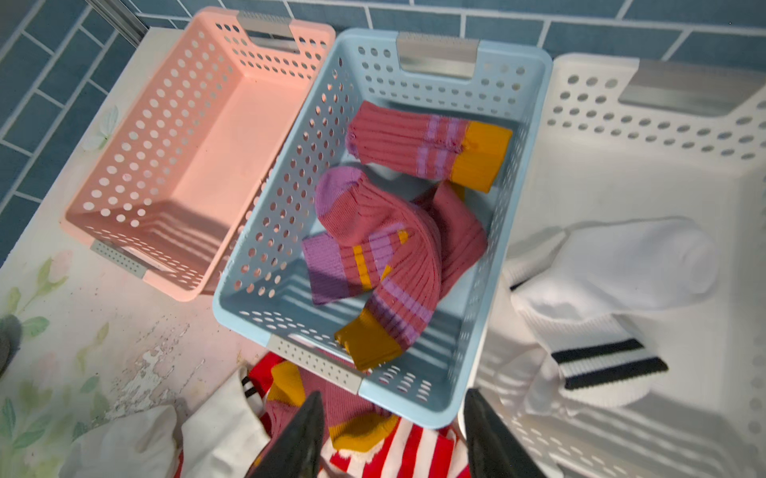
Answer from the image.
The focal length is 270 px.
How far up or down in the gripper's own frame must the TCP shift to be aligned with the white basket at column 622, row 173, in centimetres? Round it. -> The up/down offset of the white basket at column 622, row 173 from the tool axis, in gripper coordinates, is 3 cm up.
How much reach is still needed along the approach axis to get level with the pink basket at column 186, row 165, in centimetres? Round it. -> Looking down the gripper's axis, the fingertips are behind the pink basket at column 186, row 165 by 32 cm.
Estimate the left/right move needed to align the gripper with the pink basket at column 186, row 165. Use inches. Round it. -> In the left-right direction, the pink basket at column 186, row 165 is displaced from the claw by 11 in to the left.
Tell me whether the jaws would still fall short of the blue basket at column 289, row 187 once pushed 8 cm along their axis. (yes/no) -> Yes.
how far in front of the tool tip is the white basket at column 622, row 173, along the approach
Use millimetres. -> In the gripper's forward direction, the gap from the tips to the white basket at column 622, row 173 measures 217 mm.
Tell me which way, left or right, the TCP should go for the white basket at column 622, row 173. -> Relative to the end effector, the white basket at column 622, row 173 falls on the right.
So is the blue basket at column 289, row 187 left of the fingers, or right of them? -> Compared with the jaws, the blue basket at column 289, row 187 is off to the left.
